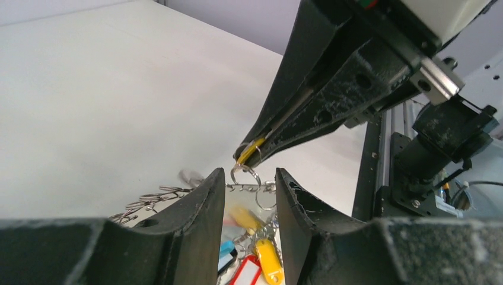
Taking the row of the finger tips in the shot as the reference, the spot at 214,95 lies above it.
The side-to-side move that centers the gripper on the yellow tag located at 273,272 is 0.02 meters right.
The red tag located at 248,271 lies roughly 0.16 meters from the fingertips.
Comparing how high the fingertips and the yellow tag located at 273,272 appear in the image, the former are higher.
